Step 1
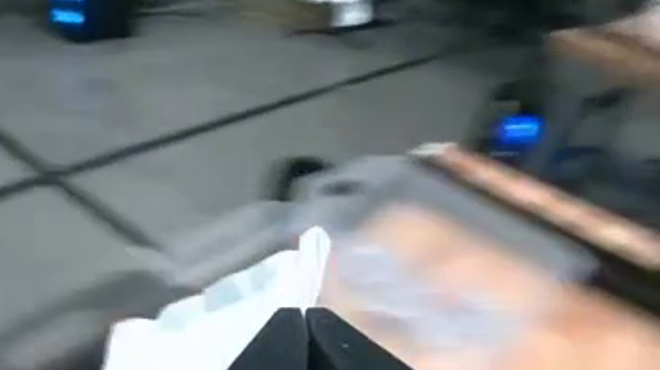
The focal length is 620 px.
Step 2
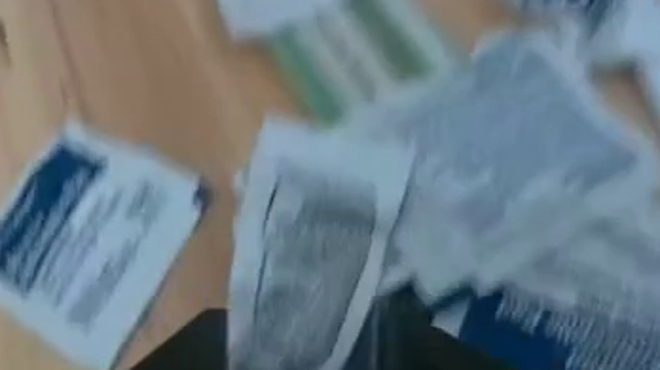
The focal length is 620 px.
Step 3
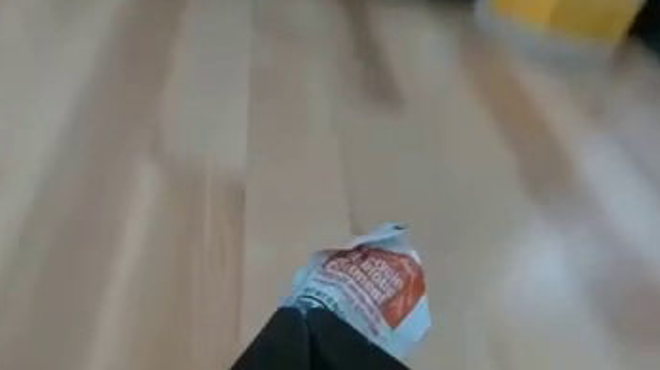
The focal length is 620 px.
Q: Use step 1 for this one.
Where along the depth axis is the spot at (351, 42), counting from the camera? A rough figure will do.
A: 4.4 m
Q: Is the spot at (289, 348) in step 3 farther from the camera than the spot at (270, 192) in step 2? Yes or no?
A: no
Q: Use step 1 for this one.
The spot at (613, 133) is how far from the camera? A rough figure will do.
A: 3.1 m
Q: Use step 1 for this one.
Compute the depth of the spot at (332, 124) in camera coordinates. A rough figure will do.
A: 3.1 m
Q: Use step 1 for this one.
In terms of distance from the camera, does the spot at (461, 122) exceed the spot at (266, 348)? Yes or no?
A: yes
